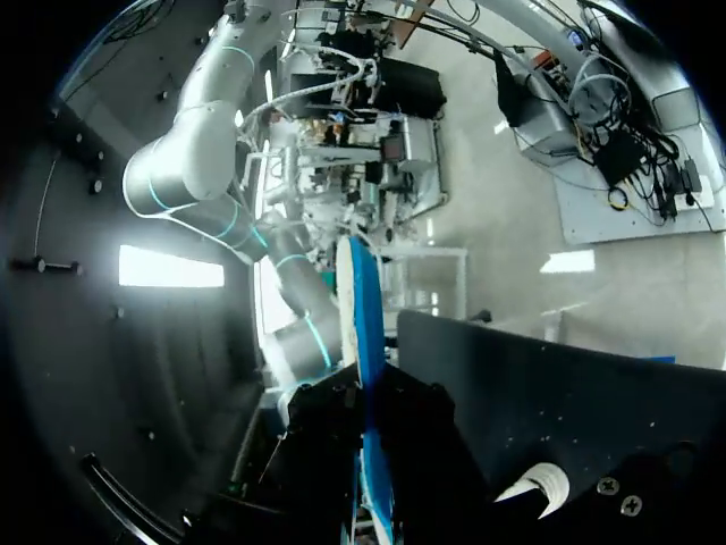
Input: Estimate the camera's range to the spot at (442, 85).
Output: 1.46 meters.
Input: Looking at this photo, is the spot at (277, 156) or the insole located at (364, 329) farther from where the picture was taken?
Output: The spot at (277, 156).
Input: Next: the spot at (447, 288) or the spot at (346, 132), which is closer to the camera?
Output: The spot at (447, 288).
Input: Could you estimate how far the spot at (496, 190) is from the camera?
Output: 1.17 meters.
Input: Of the spot at (508, 304) and the spot at (386, 85), which sits deeper in the scene?
Output: The spot at (386, 85).
Input: What is the Euclidean distance between the insole located at (364, 329) and the spot at (346, 132)?
Output: 2.43 meters.
